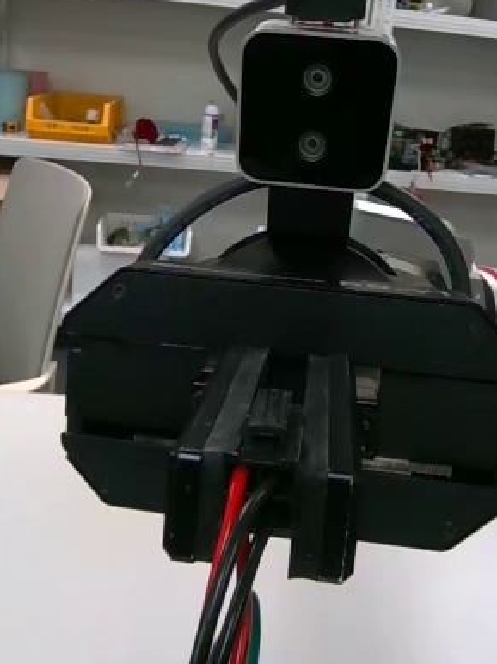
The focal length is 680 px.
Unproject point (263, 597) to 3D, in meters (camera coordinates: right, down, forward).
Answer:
(0.015, 0.255, 0.670)

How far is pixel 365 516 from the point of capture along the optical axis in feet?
0.57

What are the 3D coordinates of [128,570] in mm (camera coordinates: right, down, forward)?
(-118, 233, 686)

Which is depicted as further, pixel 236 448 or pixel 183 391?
pixel 183 391

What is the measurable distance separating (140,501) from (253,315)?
58 millimetres

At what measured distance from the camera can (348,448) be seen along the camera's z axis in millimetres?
118

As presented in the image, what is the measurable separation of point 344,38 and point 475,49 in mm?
2992

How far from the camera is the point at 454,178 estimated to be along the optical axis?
8.466ft

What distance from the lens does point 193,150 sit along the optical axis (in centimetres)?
256.3

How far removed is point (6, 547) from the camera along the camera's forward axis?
0.70 metres

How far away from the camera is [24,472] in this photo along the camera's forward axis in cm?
81.4

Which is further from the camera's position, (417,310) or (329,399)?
(417,310)

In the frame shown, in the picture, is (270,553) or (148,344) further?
(270,553)

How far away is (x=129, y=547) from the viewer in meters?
0.71

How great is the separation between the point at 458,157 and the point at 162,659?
2.65 metres

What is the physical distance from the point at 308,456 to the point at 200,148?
8.473 feet

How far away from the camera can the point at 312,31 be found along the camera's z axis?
0.563 feet

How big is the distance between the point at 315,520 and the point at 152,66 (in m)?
2.81

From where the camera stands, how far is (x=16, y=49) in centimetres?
260.2

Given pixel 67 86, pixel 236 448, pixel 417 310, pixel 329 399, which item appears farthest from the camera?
pixel 67 86

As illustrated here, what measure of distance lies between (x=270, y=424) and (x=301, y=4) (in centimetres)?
12.3

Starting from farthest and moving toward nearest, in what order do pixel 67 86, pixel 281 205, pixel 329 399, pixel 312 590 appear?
pixel 67 86, pixel 312 590, pixel 281 205, pixel 329 399

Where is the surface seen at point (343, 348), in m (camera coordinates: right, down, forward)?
(0.023, 0.004, 0.167)
